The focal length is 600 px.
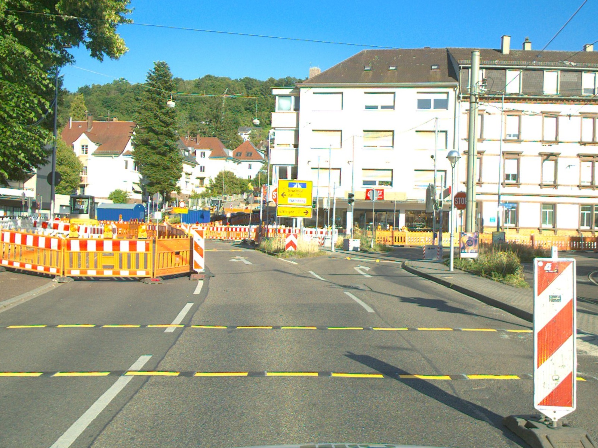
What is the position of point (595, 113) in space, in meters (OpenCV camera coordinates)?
(23.41, -8.31, 46.95)

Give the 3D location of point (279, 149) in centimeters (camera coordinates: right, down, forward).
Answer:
(-161, -600, 5084)

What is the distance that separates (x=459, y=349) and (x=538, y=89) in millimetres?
44823

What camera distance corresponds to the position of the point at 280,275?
58.4 ft

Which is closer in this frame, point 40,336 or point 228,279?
point 40,336

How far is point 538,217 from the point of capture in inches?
1856

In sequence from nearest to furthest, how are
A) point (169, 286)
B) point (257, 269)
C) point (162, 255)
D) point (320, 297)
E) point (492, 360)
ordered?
point (492, 360) → point (320, 297) → point (169, 286) → point (162, 255) → point (257, 269)

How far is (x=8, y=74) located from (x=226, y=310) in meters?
10.9

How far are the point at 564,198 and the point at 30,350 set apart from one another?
46.7 meters

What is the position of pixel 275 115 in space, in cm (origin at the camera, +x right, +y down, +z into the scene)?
(-196, -877, 5099)

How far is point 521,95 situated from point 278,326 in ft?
143

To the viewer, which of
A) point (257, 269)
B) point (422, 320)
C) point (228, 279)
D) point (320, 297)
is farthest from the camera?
point (257, 269)

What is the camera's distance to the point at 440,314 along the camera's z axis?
1034cm

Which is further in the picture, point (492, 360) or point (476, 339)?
point (476, 339)

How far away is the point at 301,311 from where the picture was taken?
34.0 ft

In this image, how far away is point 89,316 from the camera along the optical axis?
9783 millimetres

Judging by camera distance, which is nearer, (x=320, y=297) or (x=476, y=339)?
(x=476, y=339)

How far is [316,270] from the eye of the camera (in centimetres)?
1986

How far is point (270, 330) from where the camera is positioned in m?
8.63

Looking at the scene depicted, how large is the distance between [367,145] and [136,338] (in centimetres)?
4250

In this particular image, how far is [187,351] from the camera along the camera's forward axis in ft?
23.9

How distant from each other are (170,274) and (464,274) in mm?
8446

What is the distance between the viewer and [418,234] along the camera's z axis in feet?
138
